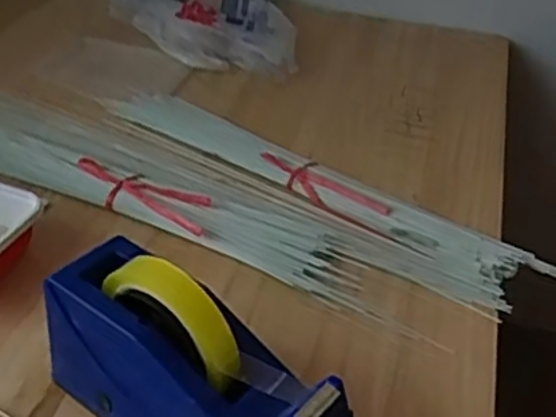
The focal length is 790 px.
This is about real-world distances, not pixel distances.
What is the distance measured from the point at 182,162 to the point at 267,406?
401mm

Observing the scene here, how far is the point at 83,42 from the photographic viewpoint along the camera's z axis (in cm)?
107.0

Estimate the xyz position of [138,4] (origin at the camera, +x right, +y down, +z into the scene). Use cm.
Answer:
(-18.7, -27.3, 106.4)

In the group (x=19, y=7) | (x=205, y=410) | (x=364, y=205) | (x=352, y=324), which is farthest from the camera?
(x=19, y=7)

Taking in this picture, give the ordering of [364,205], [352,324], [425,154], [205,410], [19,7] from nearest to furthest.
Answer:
[205,410] → [352,324] → [364,205] → [425,154] → [19,7]

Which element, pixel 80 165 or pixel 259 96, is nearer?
pixel 80 165

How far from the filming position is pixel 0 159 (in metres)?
0.757

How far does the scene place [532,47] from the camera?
3.982 feet

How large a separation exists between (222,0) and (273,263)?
56.5 centimetres

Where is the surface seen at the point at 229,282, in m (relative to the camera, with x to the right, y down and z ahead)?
(-0.041, 0.063, 0.671)

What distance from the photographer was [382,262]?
2.203ft

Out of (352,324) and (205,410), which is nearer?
(205,410)

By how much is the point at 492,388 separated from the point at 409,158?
1.293 ft

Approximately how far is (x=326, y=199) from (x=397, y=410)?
0.247 m

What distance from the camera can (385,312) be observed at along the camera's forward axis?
0.621 m

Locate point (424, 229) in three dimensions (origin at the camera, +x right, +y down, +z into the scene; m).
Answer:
(0.129, 0.018, 0.693)

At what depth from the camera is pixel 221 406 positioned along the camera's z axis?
44.7 cm

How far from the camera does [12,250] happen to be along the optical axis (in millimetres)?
647

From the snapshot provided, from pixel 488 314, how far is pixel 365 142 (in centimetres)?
33.6

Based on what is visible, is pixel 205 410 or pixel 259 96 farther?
pixel 259 96

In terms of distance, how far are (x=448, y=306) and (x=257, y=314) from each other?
0.156 meters

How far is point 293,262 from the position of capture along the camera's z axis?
2.157 feet

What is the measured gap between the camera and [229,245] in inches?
26.48
